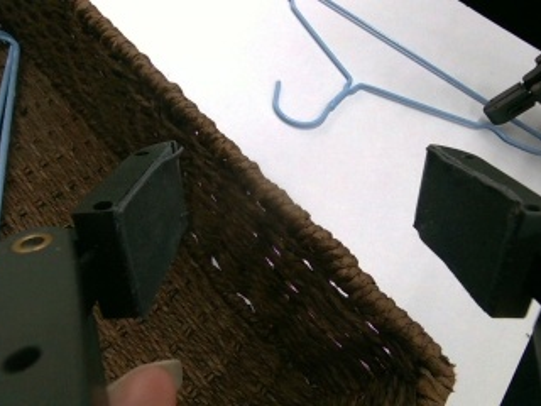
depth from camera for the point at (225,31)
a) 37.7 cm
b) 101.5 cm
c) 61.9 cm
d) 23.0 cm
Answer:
a)
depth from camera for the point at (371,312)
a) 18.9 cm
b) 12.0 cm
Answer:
b)
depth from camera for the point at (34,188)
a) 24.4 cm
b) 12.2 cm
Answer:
a)
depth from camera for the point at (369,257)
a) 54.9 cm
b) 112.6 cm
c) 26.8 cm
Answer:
c)
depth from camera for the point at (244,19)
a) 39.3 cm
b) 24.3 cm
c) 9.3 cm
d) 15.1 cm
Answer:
a)
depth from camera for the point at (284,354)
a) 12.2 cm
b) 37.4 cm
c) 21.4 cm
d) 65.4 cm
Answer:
c)
